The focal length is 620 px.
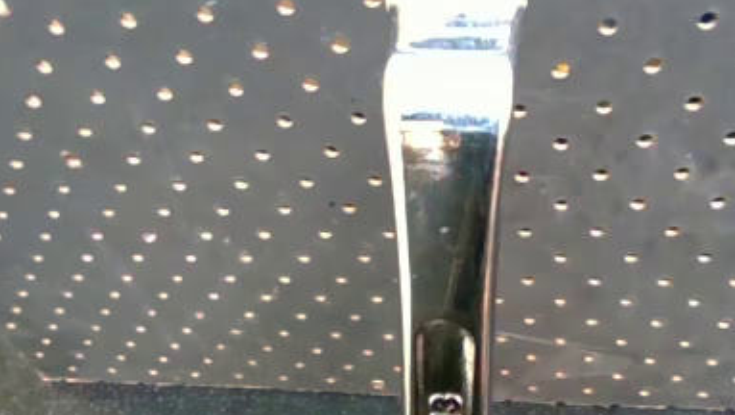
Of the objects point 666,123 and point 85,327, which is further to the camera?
point 85,327

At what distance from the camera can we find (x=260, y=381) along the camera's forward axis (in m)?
0.339

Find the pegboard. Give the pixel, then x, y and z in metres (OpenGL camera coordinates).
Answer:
(118, 135), at (-0.090, 0.026, -0.239)

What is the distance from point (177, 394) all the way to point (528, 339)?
0.205 m

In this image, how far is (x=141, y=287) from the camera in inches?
11.84

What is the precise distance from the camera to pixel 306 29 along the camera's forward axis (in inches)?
7.58

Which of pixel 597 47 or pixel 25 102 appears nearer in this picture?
pixel 597 47

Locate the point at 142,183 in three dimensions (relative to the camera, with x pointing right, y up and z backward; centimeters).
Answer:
(-8.6, 0.9, -25.3)

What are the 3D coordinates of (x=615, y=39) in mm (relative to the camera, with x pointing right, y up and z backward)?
(70, 47, -171)

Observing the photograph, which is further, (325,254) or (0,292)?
(0,292)

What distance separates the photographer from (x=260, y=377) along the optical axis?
336mm

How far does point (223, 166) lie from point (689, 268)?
178 millimetres

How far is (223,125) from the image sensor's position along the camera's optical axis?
0.225 m

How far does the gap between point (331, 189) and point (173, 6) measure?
0.078m

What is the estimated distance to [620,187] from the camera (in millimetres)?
204

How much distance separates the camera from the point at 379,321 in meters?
0.282

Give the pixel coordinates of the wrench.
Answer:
(444, 193)

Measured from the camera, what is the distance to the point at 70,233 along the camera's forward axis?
0.930ft

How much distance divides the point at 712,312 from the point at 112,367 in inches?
12.27
